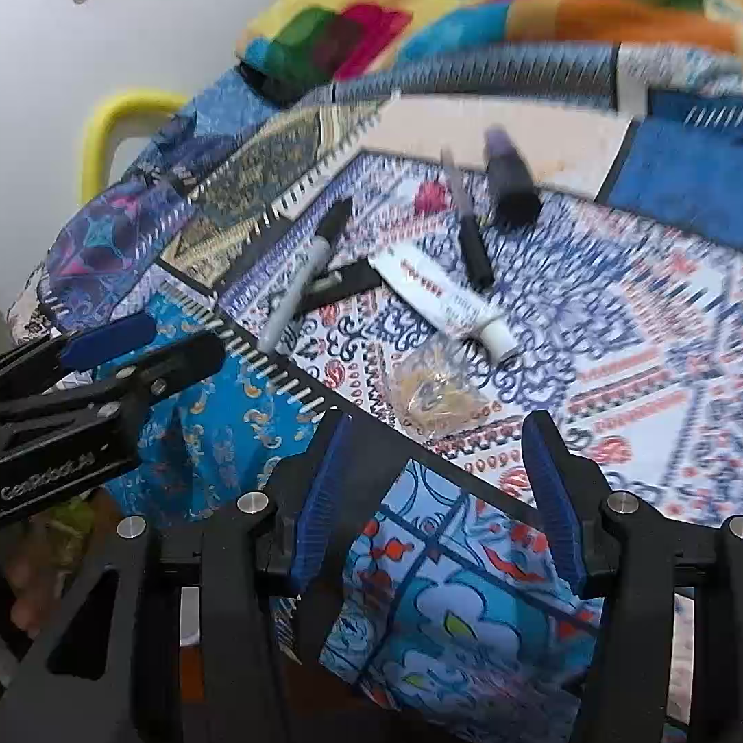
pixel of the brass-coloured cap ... No brass-coloured cap in view.
wrapper (x, y) ... <435, 391>
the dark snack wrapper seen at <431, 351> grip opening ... Not in this picture.
